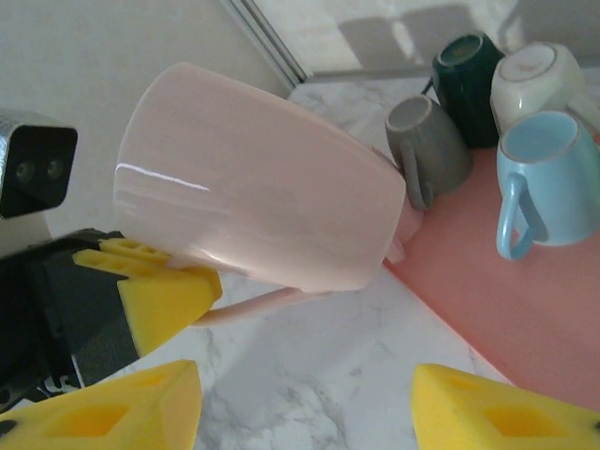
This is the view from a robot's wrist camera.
<question>So which is further, the grey mug at (425, 145) or the light blue mug at (546, 180)?</question>
<answer>the grey mug</answer>
<question>Measure the dark green mug at (470, 74) to the cream mug at (541, 84), straight line. Roughly is fine.</question>
<answer>roughly 3 inches</answer>
<question>How far away does the surface at (555, 375) sit from the point where this was shot? Roughly is fine.</question>
<answer>roughly 12 inches</answer>
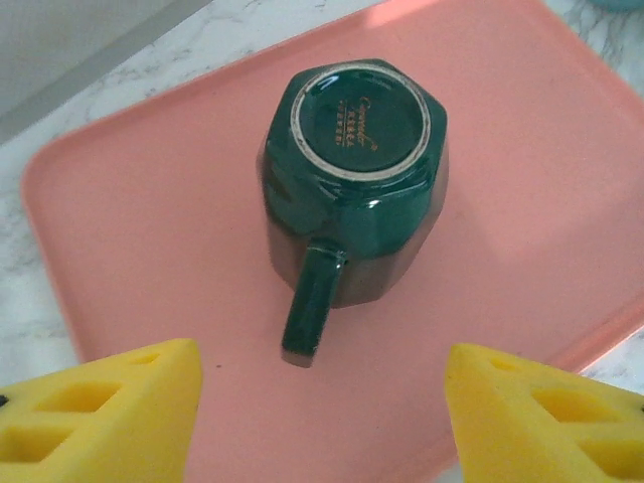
<question>So which is further, the dark green mug at (354, 171) or the surface at (131, 167)?</question>
<answer>the surface at (131, 167)</answer>
<question>Measure the pink tray at (152, 231) to the dark green mug at (354, 171), straight line. Roughly is fine.</question>
<answer>roughly 6 inches</answer>
<question>How far away does the pink tray at (152, 231) sit from the point where this was shot? Roughly is fine.</question>
<answer>roughly 9 inches</answer>
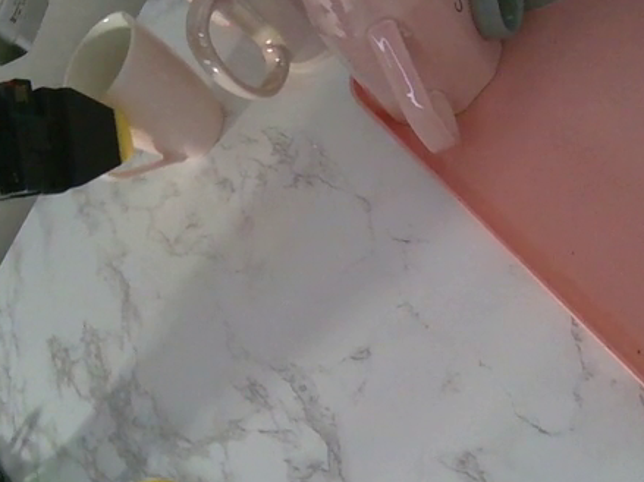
<question>So which is further, the marble table at (298, 416) or the pink tray at (621, 255)?</question>
<answer>the marble table</answer>
<question>Measure the surface at (468, 362) to the marble table at (298, 416), straight line. Roughly is fine.</question>
<answer>roughly 4 inches</answer>
<question>How far away does the surface at (562, 71) sit from the point where this was shot? Roughly is fine.</question>
<answer>roughly 12 inches</answer>
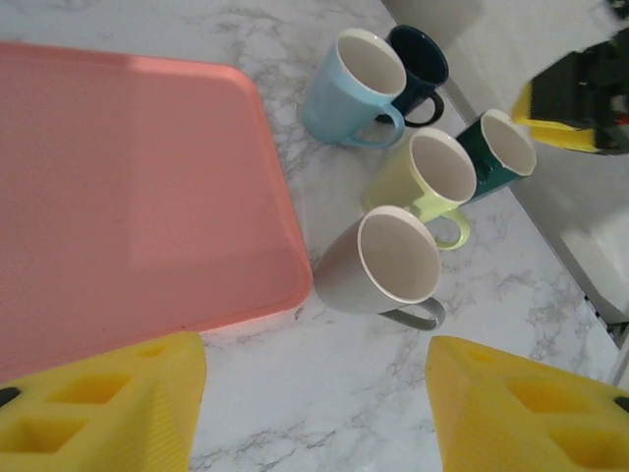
<question>So which is further, the surface at (469, 262) or the surface at (452, 106)?</question>
<answer>the surface at (452, 106)</answer>
<question>Measure the grey mug at (388, 261) to the pink tray at (128, 197), straight line. Roughly is fine.</question>
<answer>roughly 9 inches</answer>
<question>How far away does the pink tray at (128, 197) sit from the point where this was shot? Roughly is fine.</question>
<answer>roughly 13 inches</answer>
